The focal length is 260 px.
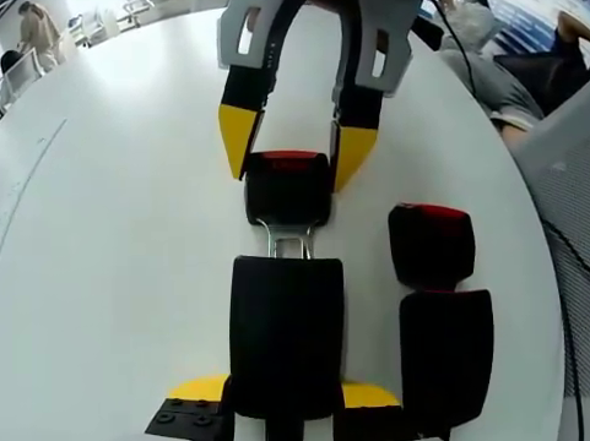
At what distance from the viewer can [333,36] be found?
0.32 m

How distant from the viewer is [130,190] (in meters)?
0.16

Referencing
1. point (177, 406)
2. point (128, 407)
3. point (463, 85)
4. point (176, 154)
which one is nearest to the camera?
point (177, 406)

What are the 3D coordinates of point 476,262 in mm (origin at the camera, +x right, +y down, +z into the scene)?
(131, 25, 151)

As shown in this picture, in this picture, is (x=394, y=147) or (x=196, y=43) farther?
(x=196, y=43)

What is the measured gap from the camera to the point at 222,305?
0.423 feet

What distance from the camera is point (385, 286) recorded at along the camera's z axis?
14.0 cm

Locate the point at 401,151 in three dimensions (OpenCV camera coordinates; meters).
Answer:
(0.087, -0.059, 0.196)

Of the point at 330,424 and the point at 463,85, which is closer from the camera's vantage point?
the point at 330,424

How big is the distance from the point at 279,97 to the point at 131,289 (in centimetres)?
19.7

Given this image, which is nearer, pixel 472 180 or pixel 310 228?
pixel 310 228

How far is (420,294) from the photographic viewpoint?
114 millimetres

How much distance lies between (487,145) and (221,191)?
0.28m

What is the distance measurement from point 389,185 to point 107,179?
21.7 centimetres

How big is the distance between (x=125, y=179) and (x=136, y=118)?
83mm

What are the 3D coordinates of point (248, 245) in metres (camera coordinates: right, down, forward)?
(-0.027, 0.014, 0.147)

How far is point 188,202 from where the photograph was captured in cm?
15.9

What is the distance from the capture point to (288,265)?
0.11m

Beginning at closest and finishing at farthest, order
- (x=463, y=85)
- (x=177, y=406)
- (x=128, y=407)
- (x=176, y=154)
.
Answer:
1. (x=177, y=406)
2. (x=128, y=407)
3. (x=176, y=154)
4. (x=463, y=85)

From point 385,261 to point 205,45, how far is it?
356 mm

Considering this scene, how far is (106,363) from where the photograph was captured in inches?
4.10

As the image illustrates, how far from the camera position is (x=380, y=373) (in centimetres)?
11.5

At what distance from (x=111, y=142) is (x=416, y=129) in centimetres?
28.2
